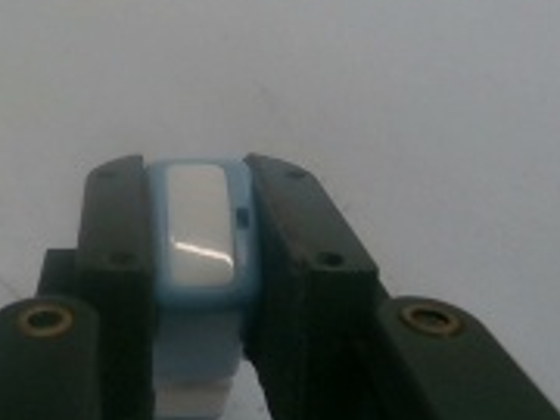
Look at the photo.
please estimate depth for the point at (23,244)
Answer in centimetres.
about 15.1 cm
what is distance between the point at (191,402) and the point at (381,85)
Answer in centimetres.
about 11.9 cm
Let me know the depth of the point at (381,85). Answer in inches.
about 7.8 in
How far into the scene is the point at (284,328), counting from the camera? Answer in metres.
about 0.082 m
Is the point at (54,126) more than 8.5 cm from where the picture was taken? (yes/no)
yes
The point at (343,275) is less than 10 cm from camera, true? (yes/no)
yes
